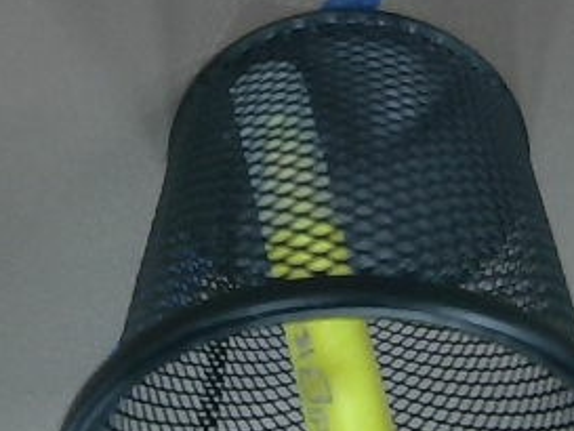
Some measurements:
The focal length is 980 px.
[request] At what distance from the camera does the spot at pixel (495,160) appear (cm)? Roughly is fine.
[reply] 17
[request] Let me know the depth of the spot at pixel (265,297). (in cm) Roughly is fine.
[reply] 12
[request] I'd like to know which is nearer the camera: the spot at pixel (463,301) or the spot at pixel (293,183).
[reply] spot at pixel (463,301)
